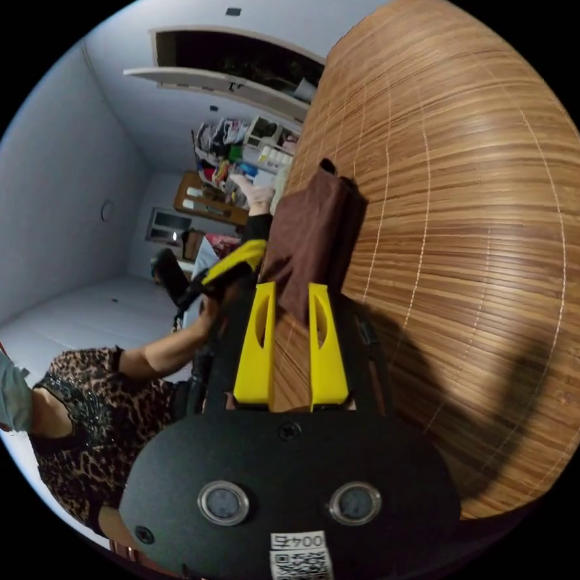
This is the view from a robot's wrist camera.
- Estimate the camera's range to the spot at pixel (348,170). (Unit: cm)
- Maybe 28.8 centimetres.
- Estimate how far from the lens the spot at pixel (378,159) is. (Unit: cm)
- About 22.0 centimetres from the camera.
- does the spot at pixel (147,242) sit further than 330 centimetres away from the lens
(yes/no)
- yes
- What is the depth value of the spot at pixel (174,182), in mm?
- Maybe 4553 millimetres.
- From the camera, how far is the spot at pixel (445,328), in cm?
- I'd say 12.3 centimetres.
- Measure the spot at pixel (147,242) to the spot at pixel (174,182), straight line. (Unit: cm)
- Around 211.0 centimetres.
